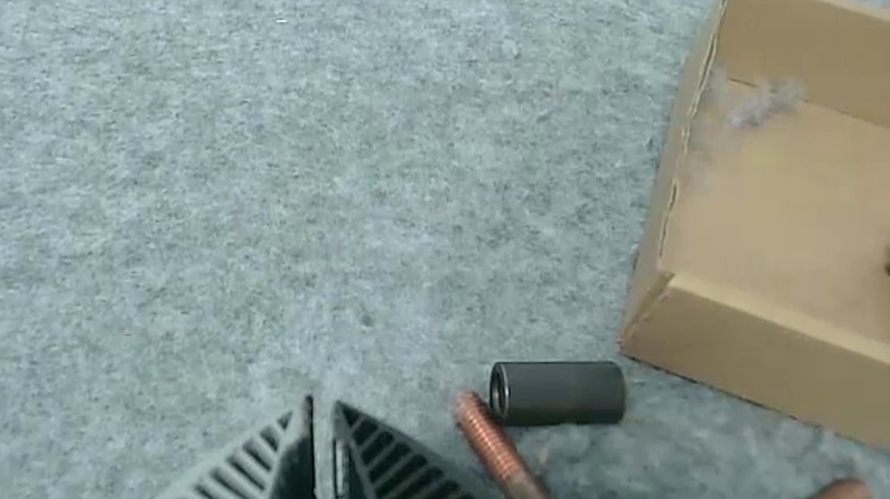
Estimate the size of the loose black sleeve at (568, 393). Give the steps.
Real size ~ 3.6 cm
Endpoints: (488, 395), (625, 392)
Size in the image = sqrt((625 - 488)**2 + (395 - 392)**2) = 137 px
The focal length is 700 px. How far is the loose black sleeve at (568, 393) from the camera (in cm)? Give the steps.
Depth = focal length * real size / size in the image = 700 * 3.6 / 137 = 18.4 cm
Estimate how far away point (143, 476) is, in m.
0.183
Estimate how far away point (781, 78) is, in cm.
27.0
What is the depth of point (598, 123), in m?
0.260
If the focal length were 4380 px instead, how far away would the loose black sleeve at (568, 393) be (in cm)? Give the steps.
Depth = focal length * real size / size in the image = 4380 * 3.6 / 137 = 115.1 cm
